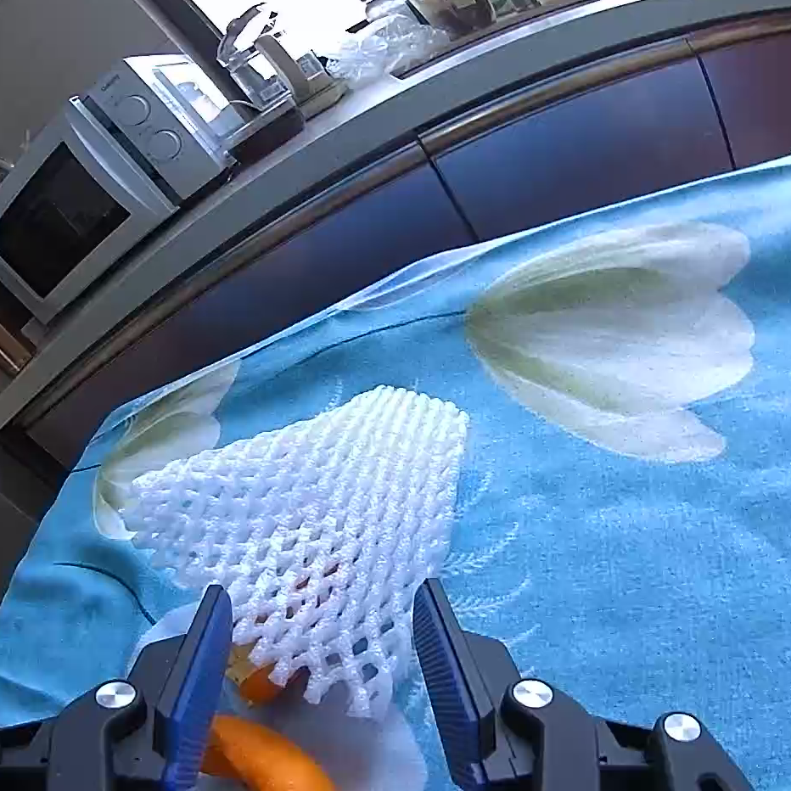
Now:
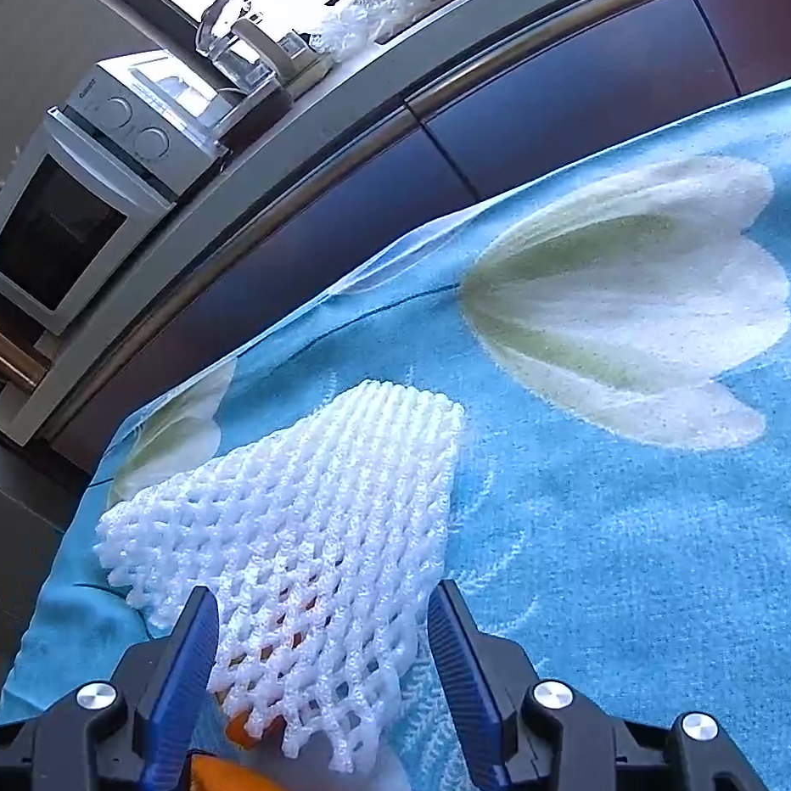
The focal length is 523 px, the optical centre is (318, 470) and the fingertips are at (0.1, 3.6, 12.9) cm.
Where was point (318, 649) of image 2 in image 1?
[340, 608]
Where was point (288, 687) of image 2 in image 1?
[313, 640]
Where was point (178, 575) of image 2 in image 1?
[205, 539]
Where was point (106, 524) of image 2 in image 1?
[136, 488]
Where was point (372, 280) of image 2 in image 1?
[381, 300]
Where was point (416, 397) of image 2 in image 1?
[427, 403]
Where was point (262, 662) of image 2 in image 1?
[288, 619]
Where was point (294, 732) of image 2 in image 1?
[317, 680]
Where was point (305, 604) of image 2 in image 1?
[328, 569]
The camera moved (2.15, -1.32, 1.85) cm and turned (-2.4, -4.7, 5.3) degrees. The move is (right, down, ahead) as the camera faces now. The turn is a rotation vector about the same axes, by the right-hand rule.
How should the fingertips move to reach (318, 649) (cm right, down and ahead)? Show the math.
In image 1: (340, 608)
Lens distortion: small
With the camera's turn undone = (340, 608) rotated by (2.4, 4.7, -5.3) degrees = (394, 581)
Shift in x = 394 − 318 = 76 px
Pixels from centre = 394 − 318 = 76 px
Depth = (focal length × move right − pixels from centre × move ahead) / shift = (523 × 2.15 − 76 × 1.85) / 76 = (1124.45 − 140.6) / 76 = 983.85 / 76 = 12.9 cm
Right of the camera ≈ 0.0 cm
Down from the camera ≈ 4.6 cm
Offset = (right, down, depth) − fingertips = (0.0, 4.6, 12.9) − (0.1, 3.6, 12.9) = (-0.1, 1.0, 0.0) cm
Between the fingers? yes
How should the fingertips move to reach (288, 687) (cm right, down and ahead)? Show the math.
In image 1: (313, 640)
Lens distortion: small
With the camera's turn undone = (313, 640) rotated by (2.4, 4.7, -5.3) degrees = (370, 614)
Shift in x = 370 − 288 = 82 px
Pixels from centre = 370 − 318 = 52 px
Depth = (focal length × move right − pixels from centre × move ahead) / shift = (523 × 2.15 − 52 × 1.85) / 82 = (1124.45 − 96.2) / 82 = 1028.25 / 82 = 12.5 cm
Right of the camera ≈ -0.8 cm
Down from the camera ≈ 5.5 cm
Offset = (right, down, depth) − fingertips = (-0.8, 5.5, 12.5) − (0.1, 3.6, 12.9) = (-0.9, 1.9, -0.4) cm
Between the fingers? maybe
